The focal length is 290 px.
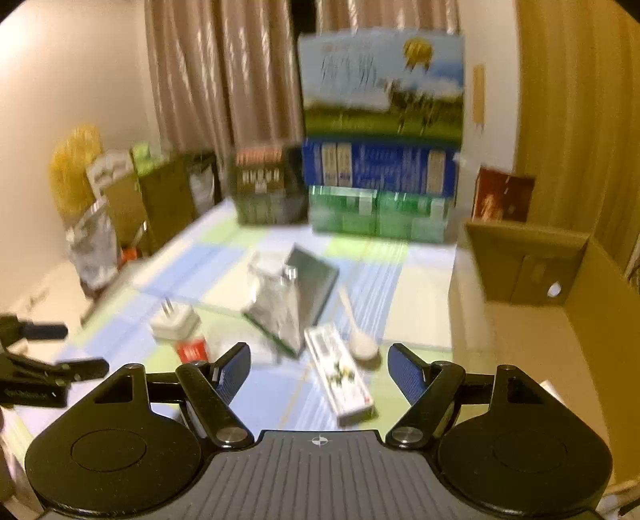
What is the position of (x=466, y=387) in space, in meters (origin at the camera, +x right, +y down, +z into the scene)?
(0.045, 0.033, 0.079)

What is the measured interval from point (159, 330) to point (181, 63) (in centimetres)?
166.3

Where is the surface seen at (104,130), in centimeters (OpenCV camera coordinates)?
(-120.0, -82.8, 122.6)

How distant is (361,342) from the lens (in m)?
0.347

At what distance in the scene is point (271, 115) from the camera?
1.332 meters

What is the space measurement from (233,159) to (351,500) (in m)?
0.609

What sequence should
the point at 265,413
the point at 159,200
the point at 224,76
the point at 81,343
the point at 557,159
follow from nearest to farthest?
the point at 265,413, the point at 81,343, the point at 557,159, the point at 159,200, the point at 224,76

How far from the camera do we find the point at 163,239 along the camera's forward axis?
1.150m

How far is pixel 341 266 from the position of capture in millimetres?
496

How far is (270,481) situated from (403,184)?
0.505 m

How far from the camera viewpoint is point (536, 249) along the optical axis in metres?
0.318

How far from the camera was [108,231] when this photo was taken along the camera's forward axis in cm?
96.3

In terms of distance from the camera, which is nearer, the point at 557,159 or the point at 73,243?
the point at 557,159

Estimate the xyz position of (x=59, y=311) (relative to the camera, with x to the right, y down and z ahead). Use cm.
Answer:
(-103.9, 13.8, 87.3)

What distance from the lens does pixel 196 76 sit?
1297mm

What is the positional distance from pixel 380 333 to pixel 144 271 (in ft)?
1.545

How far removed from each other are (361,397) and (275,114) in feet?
4.694

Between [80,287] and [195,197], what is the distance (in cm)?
70.8

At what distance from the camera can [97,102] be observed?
1.117m

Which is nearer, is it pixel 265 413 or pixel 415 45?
pixel 265 413

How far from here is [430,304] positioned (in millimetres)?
402

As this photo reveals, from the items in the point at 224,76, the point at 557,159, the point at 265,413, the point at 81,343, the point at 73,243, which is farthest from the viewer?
the point at 224,76

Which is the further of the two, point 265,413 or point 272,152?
point 272,152
